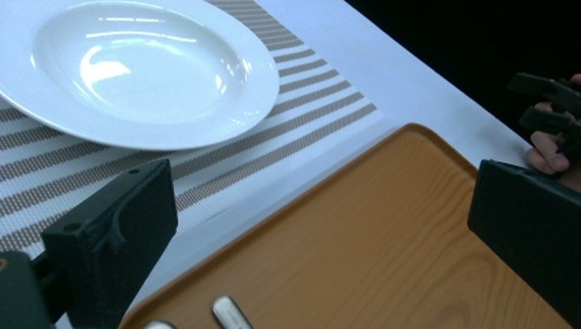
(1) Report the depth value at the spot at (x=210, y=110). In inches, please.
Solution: 10.0 inches
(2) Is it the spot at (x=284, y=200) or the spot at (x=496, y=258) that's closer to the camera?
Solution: the spot at (x=284, y=200)
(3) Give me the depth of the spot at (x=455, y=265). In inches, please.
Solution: 10.0 inches
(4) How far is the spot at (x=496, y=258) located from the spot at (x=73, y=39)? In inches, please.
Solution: 16.3 inches
